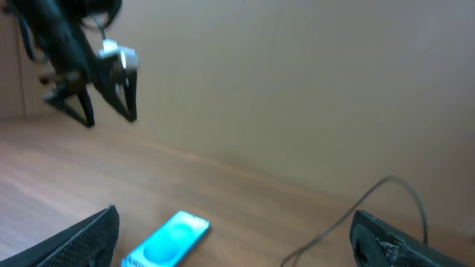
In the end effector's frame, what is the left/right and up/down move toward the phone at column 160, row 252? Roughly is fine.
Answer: Move 11 centimetres to the left and 23 centimetres down.
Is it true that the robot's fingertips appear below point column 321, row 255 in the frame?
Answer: No.
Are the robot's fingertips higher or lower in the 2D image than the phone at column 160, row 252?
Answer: The robot's fingertips are higher in the 2D image.
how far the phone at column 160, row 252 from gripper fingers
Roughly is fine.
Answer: Something like 31 centimetres.
